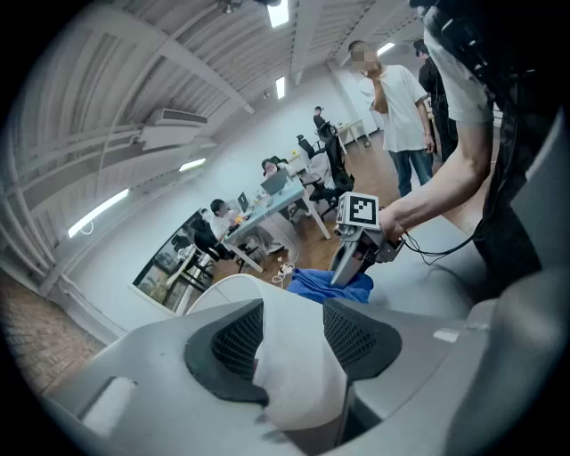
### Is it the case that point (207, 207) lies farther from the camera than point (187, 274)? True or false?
true

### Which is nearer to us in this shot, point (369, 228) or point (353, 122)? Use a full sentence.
When point (369, 228) and point (353, 122) are compared by distance to the camera, the closer is point (369, 228).

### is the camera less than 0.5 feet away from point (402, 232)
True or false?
false

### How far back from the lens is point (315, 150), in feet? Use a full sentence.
The estimated depth of point (315, 150) from the camera is 12.9 feet.

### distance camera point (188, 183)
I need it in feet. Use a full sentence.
The distance from the camera to point (188, 183) is 13.4 feet.

